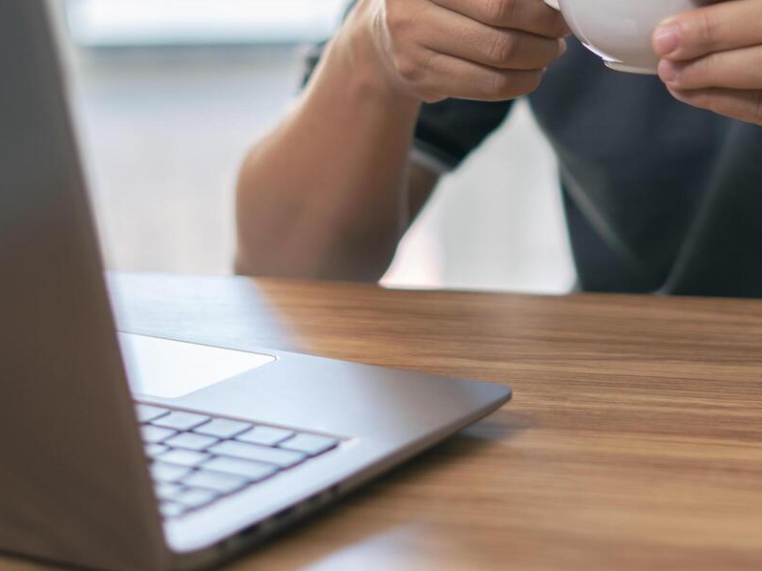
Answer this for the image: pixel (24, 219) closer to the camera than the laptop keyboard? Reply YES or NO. YES
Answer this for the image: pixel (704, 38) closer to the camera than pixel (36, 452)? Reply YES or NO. NO
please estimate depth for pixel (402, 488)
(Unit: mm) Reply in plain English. It's 787 mm away.
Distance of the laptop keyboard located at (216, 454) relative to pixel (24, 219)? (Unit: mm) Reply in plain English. The distance is about 149 mm.
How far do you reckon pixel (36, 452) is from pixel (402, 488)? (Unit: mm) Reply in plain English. It comes to 144 mm.
